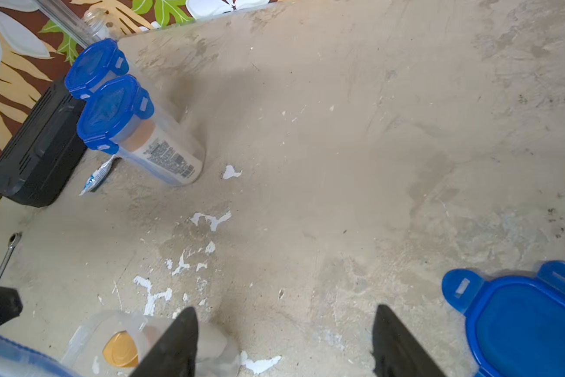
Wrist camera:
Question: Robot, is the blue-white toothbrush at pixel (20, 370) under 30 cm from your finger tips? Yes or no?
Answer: yes

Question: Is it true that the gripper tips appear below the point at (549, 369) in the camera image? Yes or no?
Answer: no

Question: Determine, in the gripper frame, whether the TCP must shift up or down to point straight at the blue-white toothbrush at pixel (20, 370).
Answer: down

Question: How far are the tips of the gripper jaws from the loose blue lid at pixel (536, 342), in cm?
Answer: 24.7

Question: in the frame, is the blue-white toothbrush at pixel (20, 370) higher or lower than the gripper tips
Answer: lower

